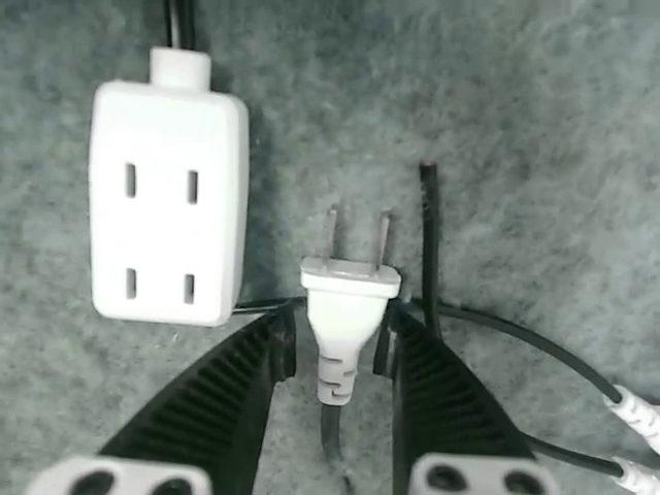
### Looking at this photo, what's the depth of the two-prong plug at (350,294)?
~11.1 cm

### How much more depth does point (609,309) have than point (238,366)?
~3.4 cm

### So how far away from us is point (249,456) in this picture?
~9.4 cm

### quick q: point (635,391) farther from cam than point (288,200)? Write 1 for yes and 0 for no.
1

### Between point (238,366) and the two-prong plug at (350,294), what's the distance?
~3.0 cm

### Work out how far point (623,255) is from the camera's viewpoint.
~12.8 cm

